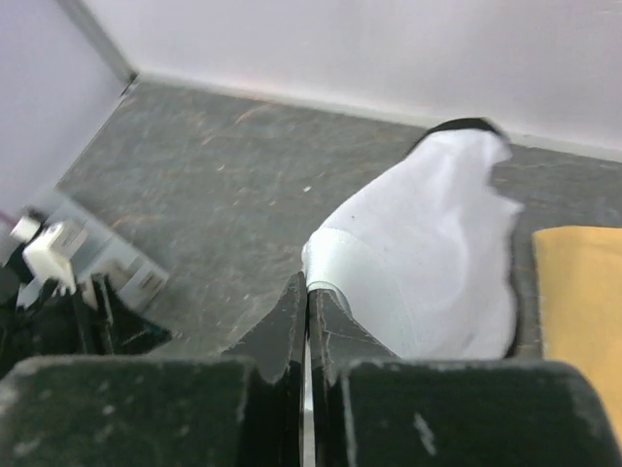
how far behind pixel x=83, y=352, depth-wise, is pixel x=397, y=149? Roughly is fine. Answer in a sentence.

My estimate is 0.21 m.

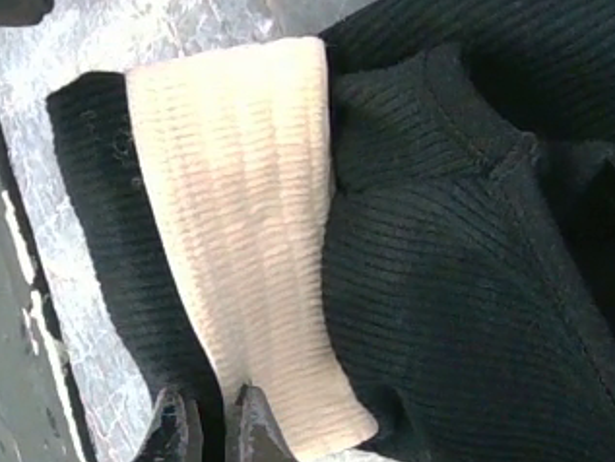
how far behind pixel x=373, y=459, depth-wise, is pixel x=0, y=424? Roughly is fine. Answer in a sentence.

My estimate is 0.10 m.

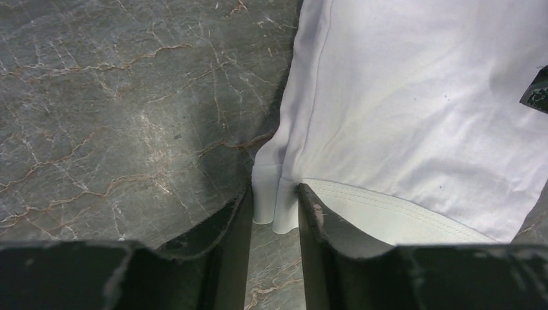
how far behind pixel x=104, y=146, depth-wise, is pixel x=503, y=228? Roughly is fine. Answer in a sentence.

My estimate is 0.05 m.

